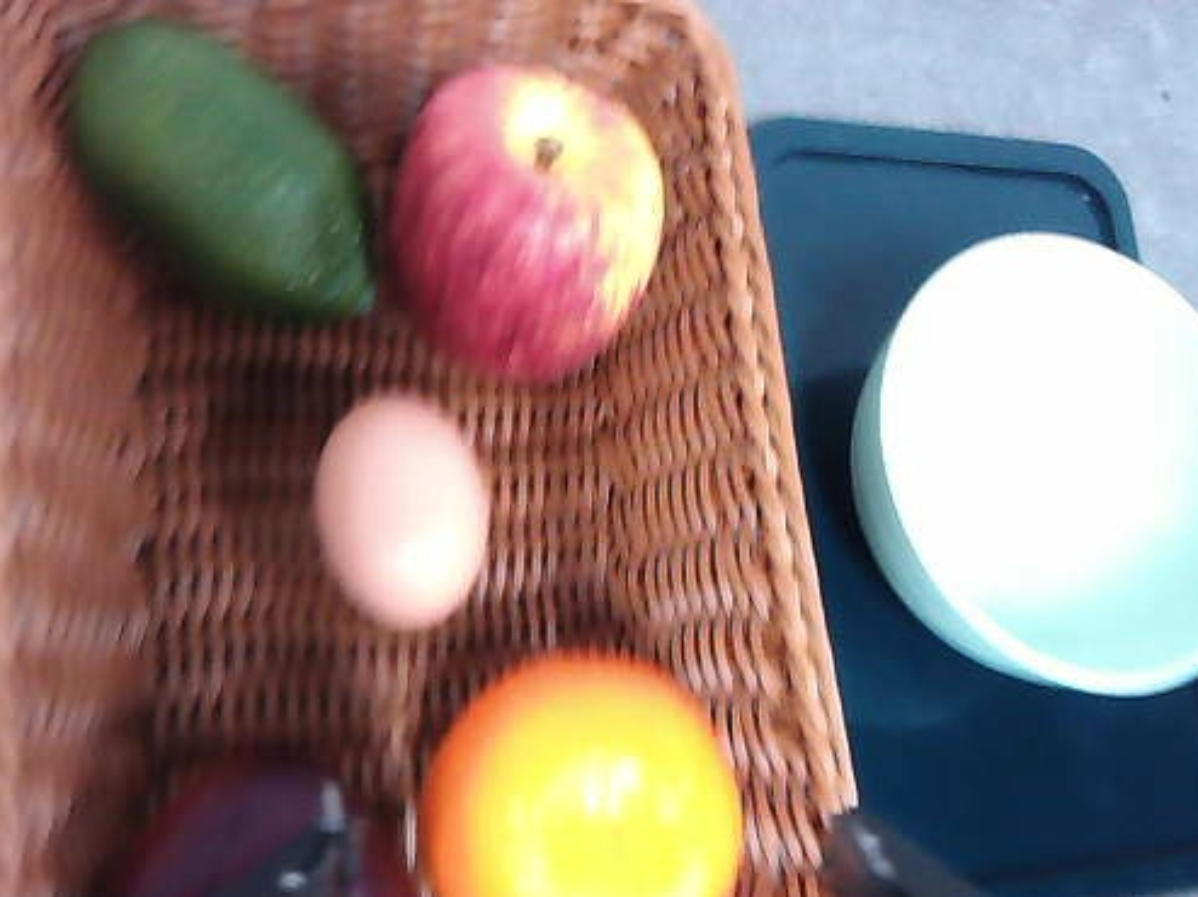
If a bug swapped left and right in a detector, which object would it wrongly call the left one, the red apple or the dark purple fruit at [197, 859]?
the red apple
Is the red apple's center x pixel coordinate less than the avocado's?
no
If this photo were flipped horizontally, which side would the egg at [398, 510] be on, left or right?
right
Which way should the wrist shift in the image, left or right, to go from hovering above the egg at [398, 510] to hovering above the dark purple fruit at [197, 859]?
left
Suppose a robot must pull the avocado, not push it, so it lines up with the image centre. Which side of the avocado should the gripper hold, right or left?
right
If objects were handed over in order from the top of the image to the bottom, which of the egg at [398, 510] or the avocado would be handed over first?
the avocado
